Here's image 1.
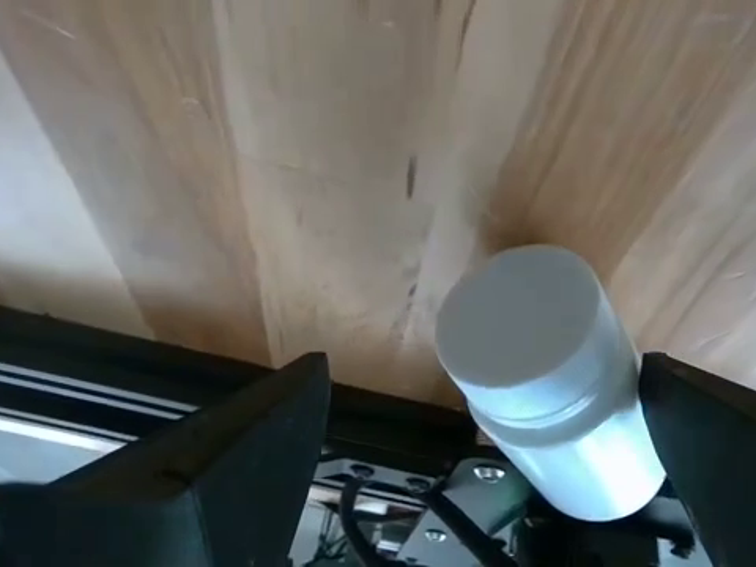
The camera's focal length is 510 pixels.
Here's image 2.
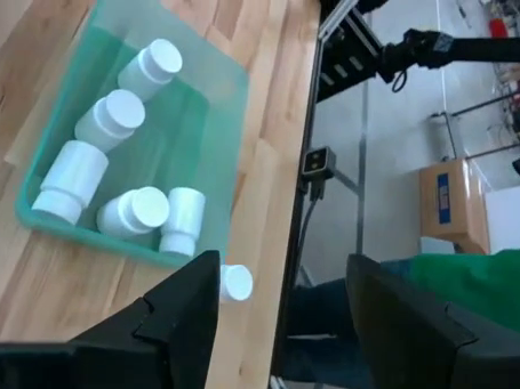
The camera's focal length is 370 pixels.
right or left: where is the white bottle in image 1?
right
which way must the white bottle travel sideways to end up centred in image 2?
right
